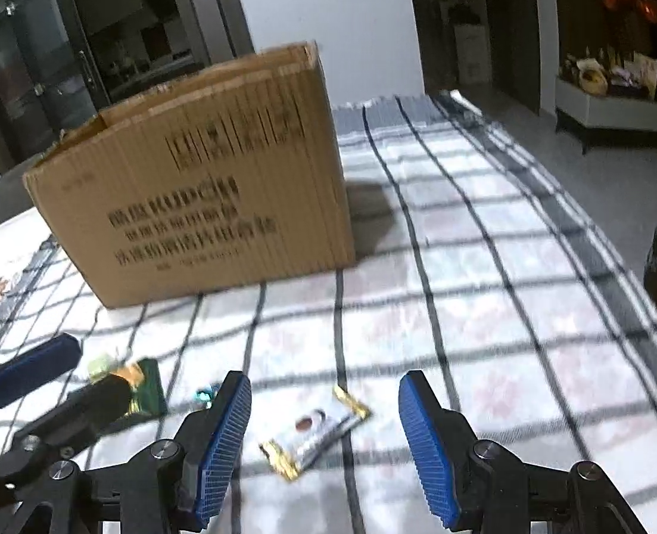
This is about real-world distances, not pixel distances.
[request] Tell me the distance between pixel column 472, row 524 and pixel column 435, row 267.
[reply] 8.4 in
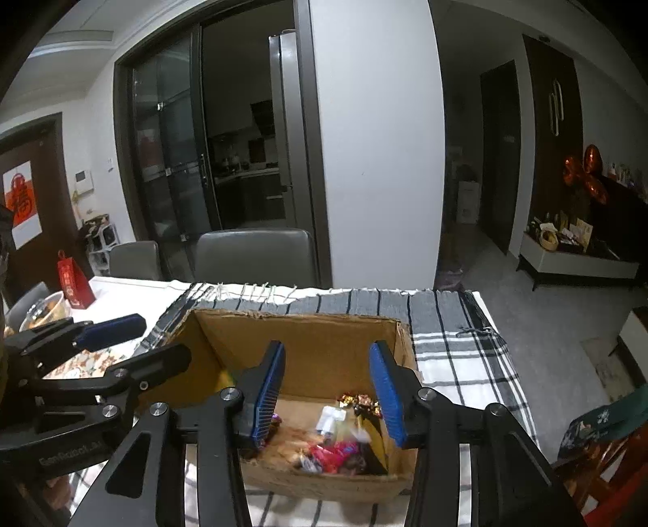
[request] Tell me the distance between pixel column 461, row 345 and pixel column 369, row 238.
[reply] 38.9 in
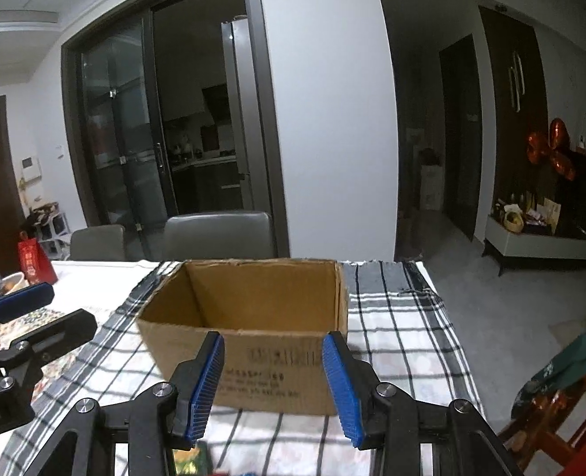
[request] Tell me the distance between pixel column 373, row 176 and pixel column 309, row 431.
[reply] 49.3 in
